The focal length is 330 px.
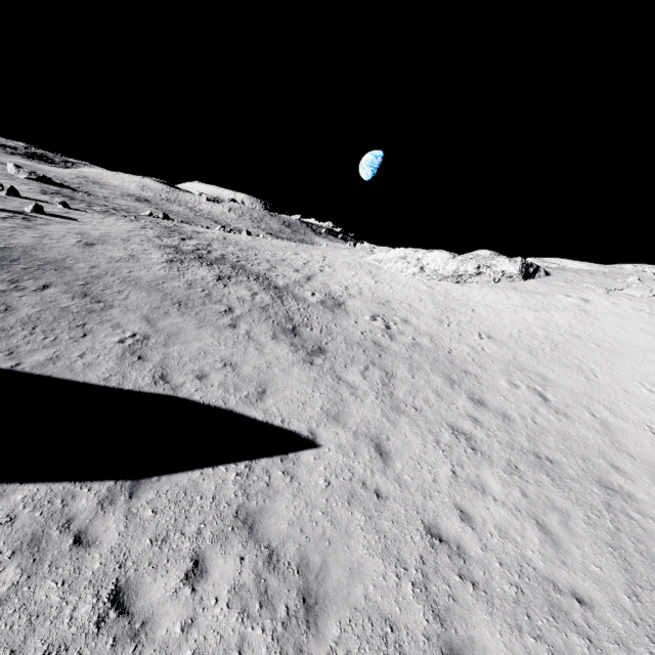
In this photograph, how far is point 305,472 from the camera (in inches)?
311

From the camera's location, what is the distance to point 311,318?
1688 centimetres

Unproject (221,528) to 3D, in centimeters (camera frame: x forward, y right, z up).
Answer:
(620, -200, -380)

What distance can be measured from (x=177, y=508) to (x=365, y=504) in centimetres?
397

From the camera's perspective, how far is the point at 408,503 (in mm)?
7703

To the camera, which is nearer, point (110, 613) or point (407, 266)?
point (110, 613)

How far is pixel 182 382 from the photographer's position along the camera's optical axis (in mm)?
9914

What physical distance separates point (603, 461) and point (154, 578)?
1228 centimetres

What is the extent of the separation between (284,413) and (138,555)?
4.76 metres

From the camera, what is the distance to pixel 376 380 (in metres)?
12.5

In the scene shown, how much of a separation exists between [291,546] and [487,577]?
3930 mm

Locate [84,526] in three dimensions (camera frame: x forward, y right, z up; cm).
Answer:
(571, -424, -347)

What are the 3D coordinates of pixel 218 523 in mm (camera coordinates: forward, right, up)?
(6273, -2088, -3754)

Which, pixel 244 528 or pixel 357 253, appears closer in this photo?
pixel 244 528

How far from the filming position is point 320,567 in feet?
19.5

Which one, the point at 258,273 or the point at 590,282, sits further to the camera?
the point at 590,282

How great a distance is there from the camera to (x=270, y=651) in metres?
4.71

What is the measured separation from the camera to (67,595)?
4809mm

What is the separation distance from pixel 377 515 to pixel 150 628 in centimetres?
443

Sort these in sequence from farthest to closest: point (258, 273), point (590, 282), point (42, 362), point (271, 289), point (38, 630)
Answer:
1. point (590, 282)
2. point (258, 273)
3. point (271, 289)
4. point (42, 362)
5. point (38, 630)

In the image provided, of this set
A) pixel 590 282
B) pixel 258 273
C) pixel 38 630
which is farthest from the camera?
pixel 590 282

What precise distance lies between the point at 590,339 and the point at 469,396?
10449 millimetres

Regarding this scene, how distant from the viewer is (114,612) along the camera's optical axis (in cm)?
474
